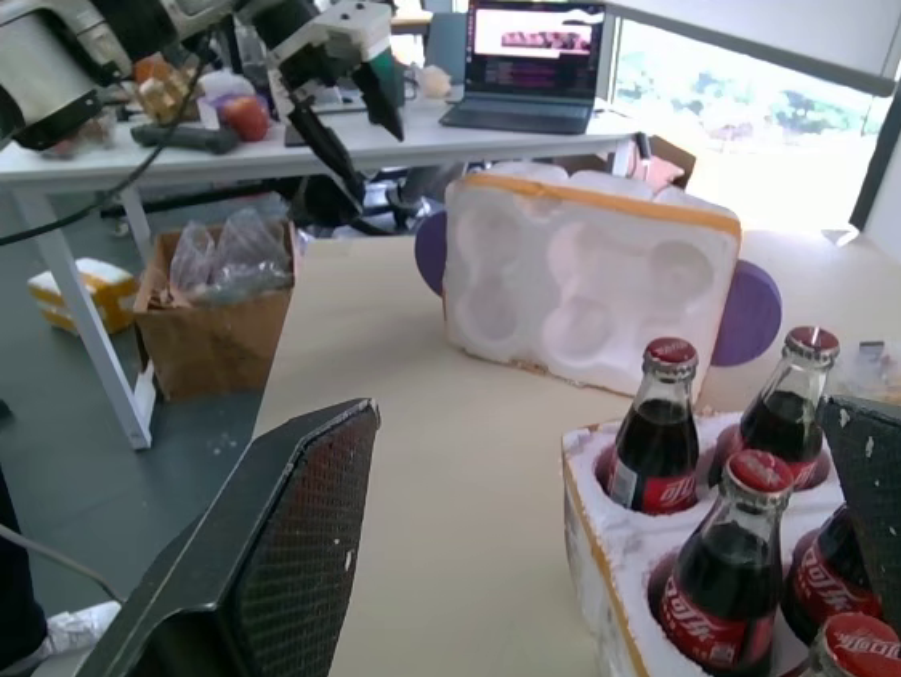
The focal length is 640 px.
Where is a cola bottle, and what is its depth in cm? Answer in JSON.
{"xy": [658, 440], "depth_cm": 34.5}
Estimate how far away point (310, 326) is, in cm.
68.9
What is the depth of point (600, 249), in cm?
53.0
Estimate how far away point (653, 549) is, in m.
0.333
